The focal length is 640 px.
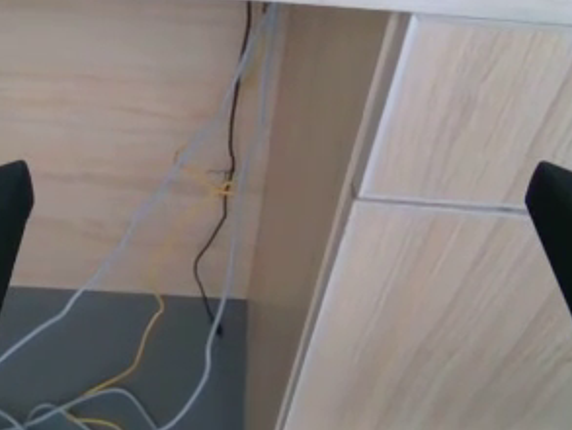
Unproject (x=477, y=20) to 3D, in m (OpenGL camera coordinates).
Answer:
(0.092, 0.094, -0.322)

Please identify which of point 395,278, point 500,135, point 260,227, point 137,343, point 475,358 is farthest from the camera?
point 137,343

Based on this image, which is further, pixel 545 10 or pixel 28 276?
pixel 28 276

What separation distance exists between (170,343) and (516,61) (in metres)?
1.005

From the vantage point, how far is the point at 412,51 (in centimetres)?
33.3

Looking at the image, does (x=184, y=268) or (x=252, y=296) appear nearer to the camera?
(x=252, y=296)

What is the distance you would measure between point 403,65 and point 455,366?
0.320 m

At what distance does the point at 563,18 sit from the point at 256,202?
812mm

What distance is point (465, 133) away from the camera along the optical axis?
1.238 feet

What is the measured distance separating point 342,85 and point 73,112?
64.5cm

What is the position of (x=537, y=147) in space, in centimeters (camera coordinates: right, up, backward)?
(14.4, 3.9, -38.7)

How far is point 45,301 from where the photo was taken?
4.129ft

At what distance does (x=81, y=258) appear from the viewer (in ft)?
4.028

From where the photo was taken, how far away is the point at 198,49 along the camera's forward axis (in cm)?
89.8

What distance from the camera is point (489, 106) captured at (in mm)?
363

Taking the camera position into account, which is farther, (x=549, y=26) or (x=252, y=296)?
(x=252, y=296)

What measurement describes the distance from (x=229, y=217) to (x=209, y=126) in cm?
20.6

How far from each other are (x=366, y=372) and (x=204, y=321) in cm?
73.1

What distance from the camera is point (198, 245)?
1201mm

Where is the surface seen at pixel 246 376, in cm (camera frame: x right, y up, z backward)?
(-7.5, -29.9, -121.1)

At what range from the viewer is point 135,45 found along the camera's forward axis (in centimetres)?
89.3

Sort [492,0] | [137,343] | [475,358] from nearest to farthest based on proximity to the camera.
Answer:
[492,0], [475,358], [137,343]

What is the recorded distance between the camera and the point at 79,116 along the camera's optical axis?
38.52 inches
